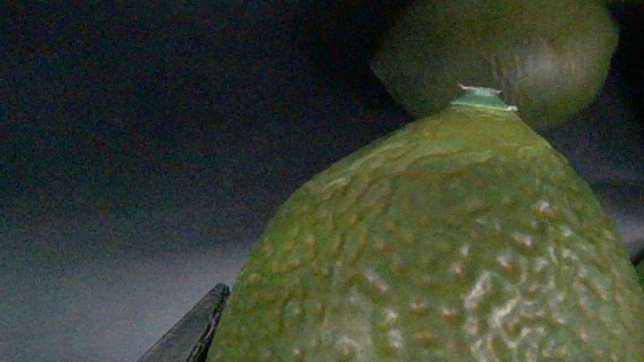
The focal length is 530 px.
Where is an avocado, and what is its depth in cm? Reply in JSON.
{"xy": [433, 259], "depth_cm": 5.9}
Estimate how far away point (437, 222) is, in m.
0.06
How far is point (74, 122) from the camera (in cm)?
23.7
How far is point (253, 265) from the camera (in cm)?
7.1
